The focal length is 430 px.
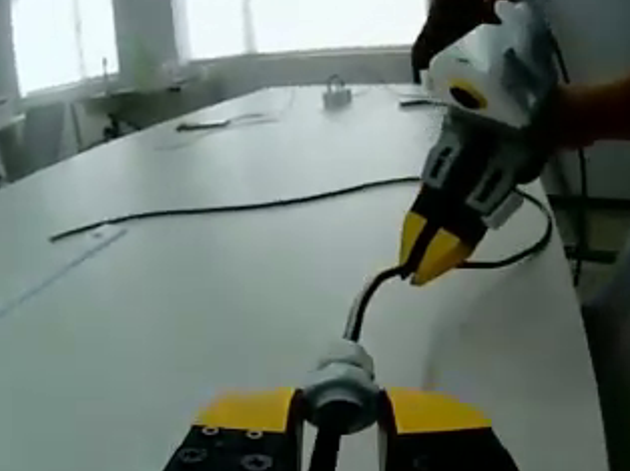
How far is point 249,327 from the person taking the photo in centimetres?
36.7

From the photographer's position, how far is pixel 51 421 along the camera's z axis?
0.26m

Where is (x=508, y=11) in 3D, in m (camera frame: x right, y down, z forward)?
(0.122, -0.141, 0.222)

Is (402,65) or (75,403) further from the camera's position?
(402,65)

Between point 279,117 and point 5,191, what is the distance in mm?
846

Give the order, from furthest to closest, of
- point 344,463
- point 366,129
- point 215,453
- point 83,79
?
point 83,79 > point 366,129 > point 344,463 > point 215,453

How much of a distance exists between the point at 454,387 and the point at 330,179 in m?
0.48

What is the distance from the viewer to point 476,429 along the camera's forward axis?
0.08 meters

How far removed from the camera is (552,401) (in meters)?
0.25

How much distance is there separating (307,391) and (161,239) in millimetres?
475

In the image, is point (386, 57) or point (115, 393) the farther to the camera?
point (386, 57)

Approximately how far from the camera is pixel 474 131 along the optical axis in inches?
11.45

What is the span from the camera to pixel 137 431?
0.850ft

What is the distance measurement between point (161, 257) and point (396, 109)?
3.263ft

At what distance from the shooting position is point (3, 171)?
9.082ft

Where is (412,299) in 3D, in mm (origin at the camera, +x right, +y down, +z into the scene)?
(89, 60, 382)

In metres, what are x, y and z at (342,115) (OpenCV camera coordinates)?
(0.080, -0.361, 1.239)

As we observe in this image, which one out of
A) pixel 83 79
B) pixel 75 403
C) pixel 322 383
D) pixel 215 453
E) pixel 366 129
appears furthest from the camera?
pixel 83 79

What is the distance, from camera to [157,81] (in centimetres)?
275.1

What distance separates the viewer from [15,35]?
11.067ft

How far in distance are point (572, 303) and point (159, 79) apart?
3.01 meters

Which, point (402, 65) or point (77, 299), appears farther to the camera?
point (402, 65)

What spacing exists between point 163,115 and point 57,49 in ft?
5.45
